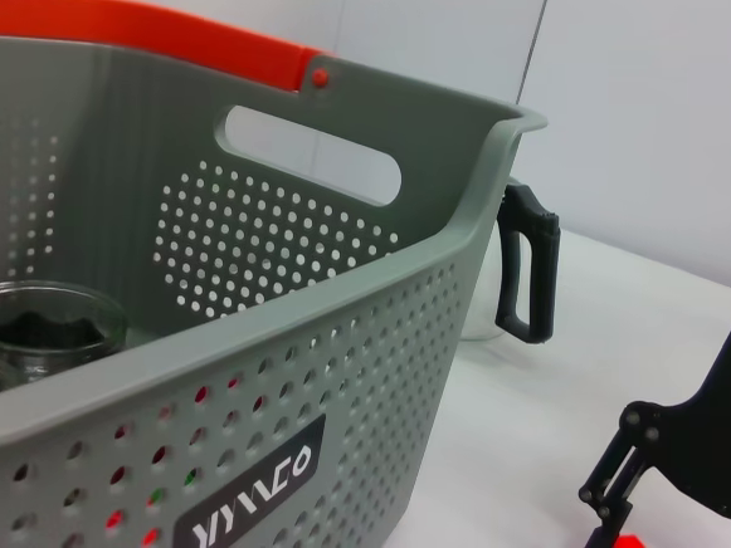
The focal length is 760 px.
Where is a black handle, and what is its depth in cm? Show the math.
Position in the image: (522, 215)
Edges: (527, 341), (528, 187)
Apparent size = sqrt((528 - 527)^2 + (341 - 187)^2) = 154 px
True size ≈ 10.5 cm
Distance from the camera = focal length * true size / apparent size = 760 * 10.5 / 154 = 51.8 cm
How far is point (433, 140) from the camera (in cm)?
34.8
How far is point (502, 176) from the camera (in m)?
0.276
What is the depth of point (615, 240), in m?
0.897
